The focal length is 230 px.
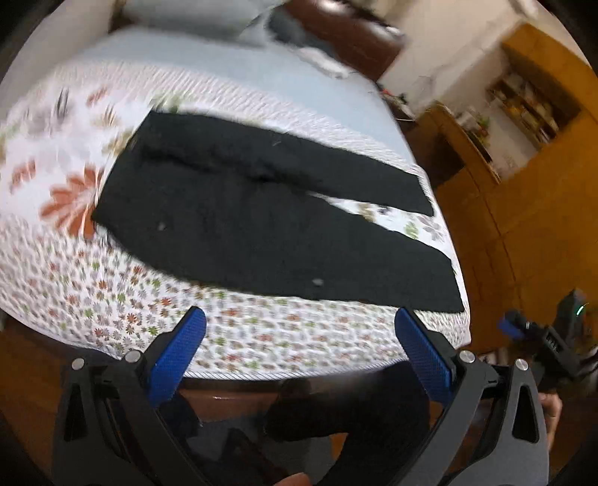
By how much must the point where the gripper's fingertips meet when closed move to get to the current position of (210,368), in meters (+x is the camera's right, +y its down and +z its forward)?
(-0.129, 0.140, 0.148)

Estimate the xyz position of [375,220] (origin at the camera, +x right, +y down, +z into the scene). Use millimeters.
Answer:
(208, -72, 611)

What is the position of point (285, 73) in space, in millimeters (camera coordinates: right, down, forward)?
(-70, -801, 843)

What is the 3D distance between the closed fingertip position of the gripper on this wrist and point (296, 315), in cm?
26.6

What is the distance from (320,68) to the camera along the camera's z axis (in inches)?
42.02

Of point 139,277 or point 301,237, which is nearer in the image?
point 139,277

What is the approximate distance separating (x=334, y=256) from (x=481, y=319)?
5.298ft

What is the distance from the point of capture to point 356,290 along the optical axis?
1.545 ft

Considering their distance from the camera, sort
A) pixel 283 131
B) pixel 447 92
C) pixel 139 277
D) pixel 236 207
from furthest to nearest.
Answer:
pixel 447 92 > pixel 283 131 > pixel 236 207 > pixel 139 277

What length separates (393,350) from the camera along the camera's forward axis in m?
0.46

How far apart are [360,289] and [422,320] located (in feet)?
0.79

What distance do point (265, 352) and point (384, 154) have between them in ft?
2.81

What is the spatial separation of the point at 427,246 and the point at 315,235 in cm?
44.6

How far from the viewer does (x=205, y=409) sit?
1.936 ft

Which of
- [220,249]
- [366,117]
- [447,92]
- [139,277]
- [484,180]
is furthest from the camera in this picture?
[447,92]

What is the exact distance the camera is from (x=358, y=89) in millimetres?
1224

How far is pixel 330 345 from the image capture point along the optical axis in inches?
15.56

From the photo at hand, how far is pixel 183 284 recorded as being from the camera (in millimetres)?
303

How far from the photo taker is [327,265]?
462 millimetres

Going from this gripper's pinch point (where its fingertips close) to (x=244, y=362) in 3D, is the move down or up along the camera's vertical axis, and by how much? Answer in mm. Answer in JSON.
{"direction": "down", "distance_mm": 140}

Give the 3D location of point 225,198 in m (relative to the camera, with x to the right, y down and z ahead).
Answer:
(-0.140, -0.090, 0.406)

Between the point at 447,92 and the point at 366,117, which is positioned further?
the point at 447,92

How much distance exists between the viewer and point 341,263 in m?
0.48

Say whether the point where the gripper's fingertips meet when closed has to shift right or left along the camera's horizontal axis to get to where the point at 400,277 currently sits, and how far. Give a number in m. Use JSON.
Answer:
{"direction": "right", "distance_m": 0.258}

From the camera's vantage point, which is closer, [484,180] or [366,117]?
[366,117]

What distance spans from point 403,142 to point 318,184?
918mm

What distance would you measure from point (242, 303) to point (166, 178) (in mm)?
267
